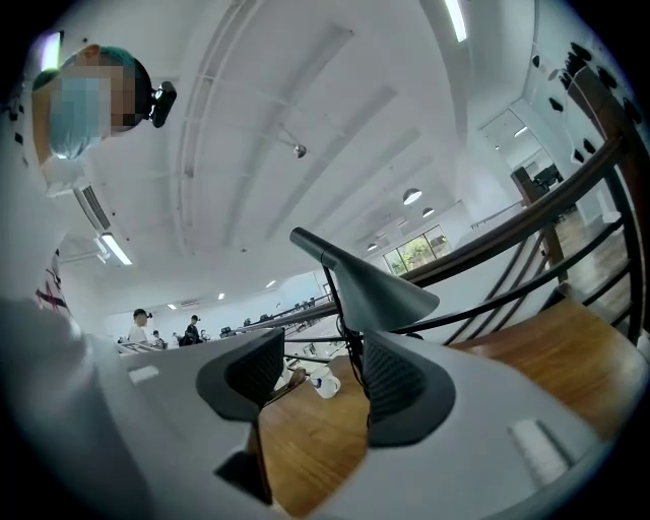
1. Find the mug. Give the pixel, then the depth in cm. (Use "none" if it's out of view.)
column 326, row 385, 44 centimeters
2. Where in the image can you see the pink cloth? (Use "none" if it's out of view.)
none
